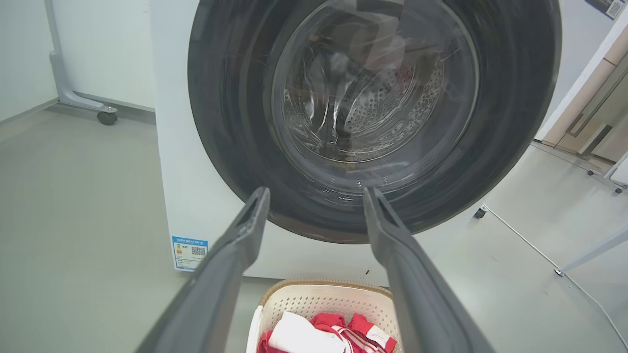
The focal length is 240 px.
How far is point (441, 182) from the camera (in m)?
0.431
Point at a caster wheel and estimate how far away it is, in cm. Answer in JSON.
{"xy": [108, 118], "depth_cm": 92.3}
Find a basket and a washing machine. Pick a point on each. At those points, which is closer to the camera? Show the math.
Basket: at (304, 297), depth ≈ 52.0 cm
Washing machine: at (332, 97), depth ≈ 38.9 cm
Depths: 38.9 < 52.0
Answer: washing machine
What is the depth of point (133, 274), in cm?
53.2
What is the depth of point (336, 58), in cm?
34.7
